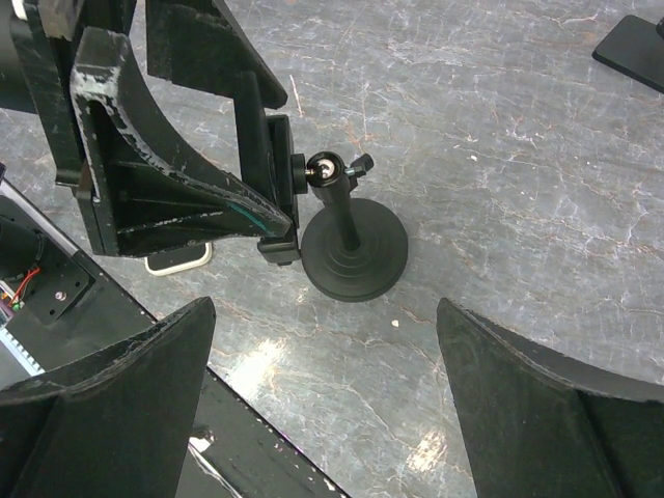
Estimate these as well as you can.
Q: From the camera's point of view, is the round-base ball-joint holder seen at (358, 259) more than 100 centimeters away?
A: no
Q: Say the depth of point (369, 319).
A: about 40.6 centimeters
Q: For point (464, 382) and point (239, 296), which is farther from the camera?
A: point (239, 296)
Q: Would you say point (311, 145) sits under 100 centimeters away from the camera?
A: yes
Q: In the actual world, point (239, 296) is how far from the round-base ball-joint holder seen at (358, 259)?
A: about 13.4 centimeters
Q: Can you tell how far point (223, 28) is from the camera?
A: about 20.1 centimeters
